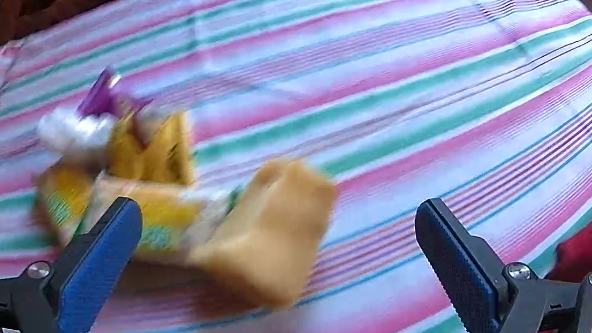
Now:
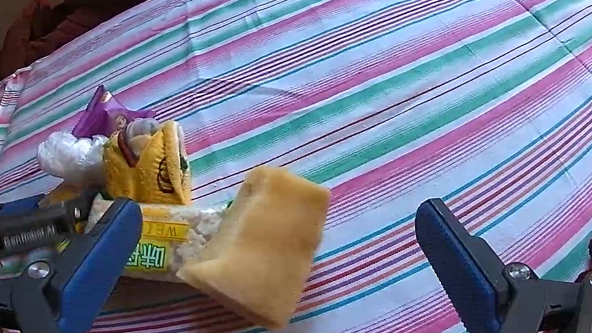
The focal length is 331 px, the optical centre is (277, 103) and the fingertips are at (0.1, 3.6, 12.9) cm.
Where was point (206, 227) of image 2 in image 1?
[211, 212]
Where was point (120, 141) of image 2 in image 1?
[131, 125]
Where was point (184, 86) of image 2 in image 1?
[190, 78]
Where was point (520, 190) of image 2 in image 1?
[498, 198]
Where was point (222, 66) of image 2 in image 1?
[227, 62]
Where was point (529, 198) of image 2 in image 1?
[505, 206]
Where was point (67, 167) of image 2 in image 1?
[69, 145]
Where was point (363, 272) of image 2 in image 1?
[363, 260]
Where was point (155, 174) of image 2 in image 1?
[165, 159]
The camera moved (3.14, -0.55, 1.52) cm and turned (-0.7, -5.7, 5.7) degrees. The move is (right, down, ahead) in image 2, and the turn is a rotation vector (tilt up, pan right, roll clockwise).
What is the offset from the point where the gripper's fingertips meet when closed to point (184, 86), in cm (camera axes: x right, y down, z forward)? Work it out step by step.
In image 1: (190, 78)
Lens distortion: small
With the camera's turn undone = (190, 78) rotated by (0.7, 5.7, -5.7) degrees = (222, 81)
Shift in x = 222 - 184 = 38 px
Pixels from centre = 222 - 277 = -55 px
Depth = (focal length * move right - pixels from centre * move ahead) / shift = (331 * 3.14 - (-55) * 1.52) / 38 = (1039.34 - (-83.6)) / 38 = 1122.94 / 38 = 29.6 cm
Right of the camera ~ -8.5 cm
Down from the camera ~ -1.5 cm
Offset = (right, down, depth) - fingertips = (-8.5, -1.5, 29.6) - (0.1, 3.6, 12.9) = (-8.6, -5.1, 16.7) cm
Between the fingers? no
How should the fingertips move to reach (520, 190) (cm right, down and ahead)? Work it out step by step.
In image 1: (498, 198)
Lens distortion: large, but it has little effect on this depth
With the camera's turn undone = (498, 198) rotated by (0.7, 5.7, -5.7) degrees = (557, 175)
Shift in x = 557 - 520 = 37 px
Pixels from centre = 557 - 277 = 280 px
Depth = (focal length * move right - pixels from centre * move ahead) / shift = (331 * 3.14 - 280 * 1.52) / 37 = (1039.34 - 425.6) / 37 = 613.74 / 37 = 16.6 cm
Right of the camera ~ 15.8 cm
Down from the camera ~ 5.6 cm
Offset = (right, down, depth) - fingertips = (15.8, 5.6, 16.6) - (0.1, 3.6, 12.9) = (15.7, 2.0, 3.7) cm
Between the fingers? no
